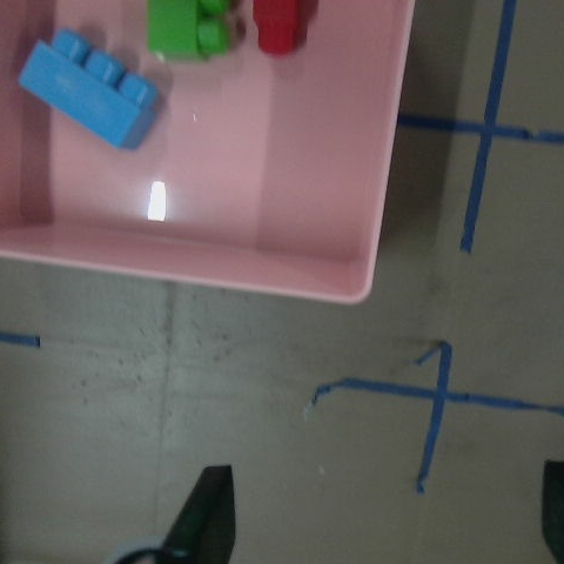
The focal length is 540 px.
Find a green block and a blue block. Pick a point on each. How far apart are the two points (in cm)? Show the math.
Green block: at (185, 28), depth: about 41.0 cm
Blue block: at (80, 81), depth: about 42.2 cm
Offset across the image: about 9.2 cm
Depth offset = 42.2 - 41.0 = 1.2 cm
Total distance = sqrt(offset across the image^2 + depth offset^2) = sqrt(9.2^2 + 1.2^2) = 9.3 cm
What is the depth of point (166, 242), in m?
0.468
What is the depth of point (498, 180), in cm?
45.5
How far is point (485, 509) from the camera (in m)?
0.516
